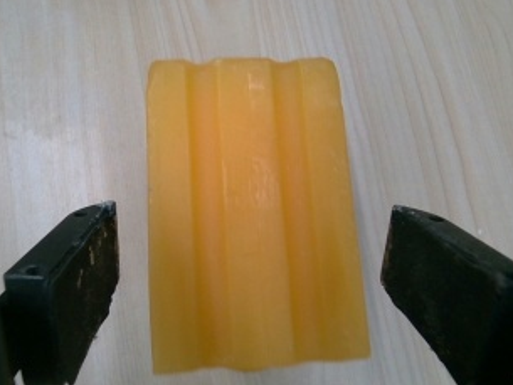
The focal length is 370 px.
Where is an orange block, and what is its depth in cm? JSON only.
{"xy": [254, 210], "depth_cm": 12.5}
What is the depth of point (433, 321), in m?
0.079
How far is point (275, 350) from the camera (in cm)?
11.7
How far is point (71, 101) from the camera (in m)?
0.220
